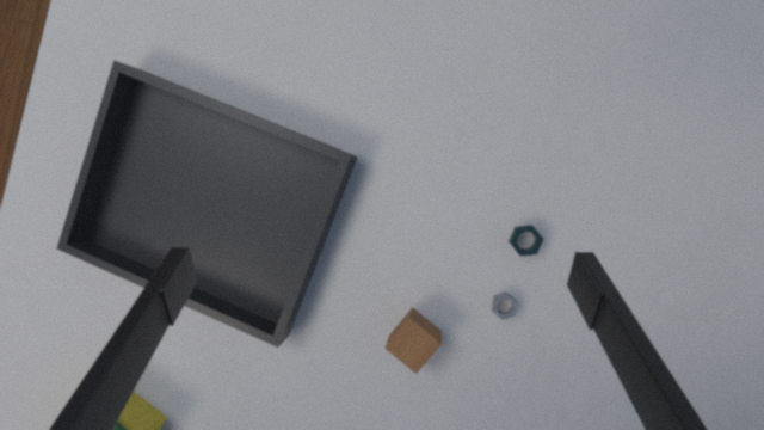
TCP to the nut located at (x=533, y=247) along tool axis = 0.162 m
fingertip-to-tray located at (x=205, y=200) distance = 0.261 m
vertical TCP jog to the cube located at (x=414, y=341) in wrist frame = Down: 0.158 m
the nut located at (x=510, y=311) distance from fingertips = 0.226 m
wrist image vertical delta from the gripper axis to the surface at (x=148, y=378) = Down: 0.225 m
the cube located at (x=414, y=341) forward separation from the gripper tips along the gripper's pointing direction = 0.127 m
